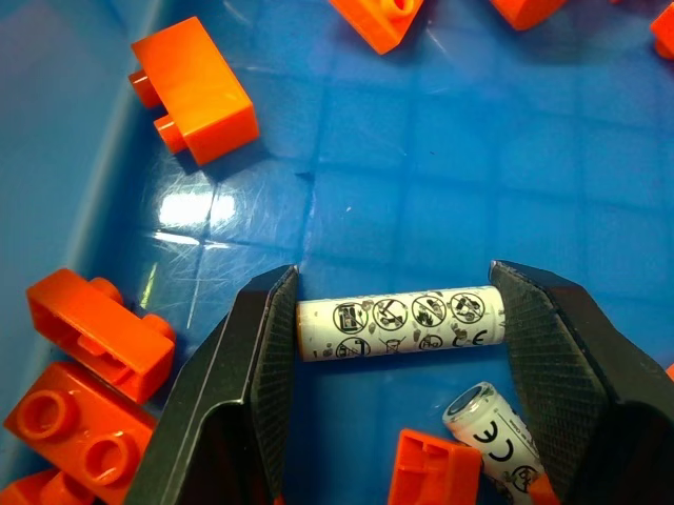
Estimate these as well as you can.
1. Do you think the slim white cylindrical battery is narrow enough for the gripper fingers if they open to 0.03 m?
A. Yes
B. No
A
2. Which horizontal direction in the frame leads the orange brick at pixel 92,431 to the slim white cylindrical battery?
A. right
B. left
A
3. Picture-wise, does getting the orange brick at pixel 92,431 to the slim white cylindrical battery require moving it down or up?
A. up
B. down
A
